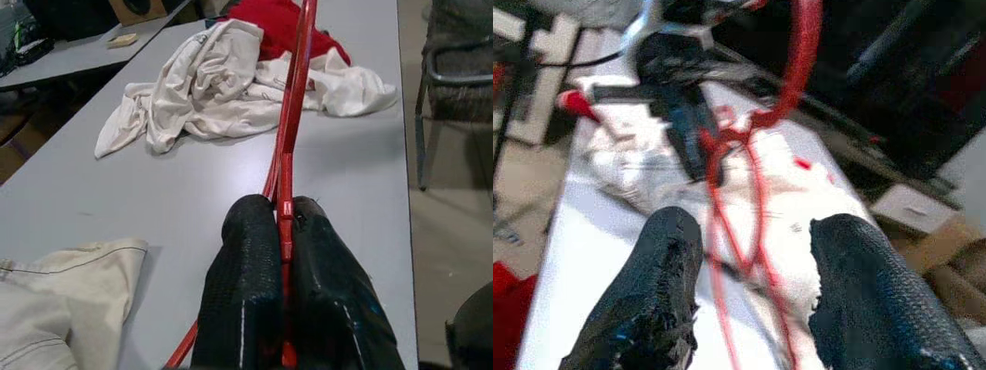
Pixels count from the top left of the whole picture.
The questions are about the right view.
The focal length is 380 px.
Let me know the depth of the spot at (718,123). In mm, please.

264mm.

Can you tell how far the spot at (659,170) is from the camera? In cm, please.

41.9cm.

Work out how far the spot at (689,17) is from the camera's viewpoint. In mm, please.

244mm.

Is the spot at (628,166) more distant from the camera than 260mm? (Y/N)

Y.

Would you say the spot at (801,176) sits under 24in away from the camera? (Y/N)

Y.

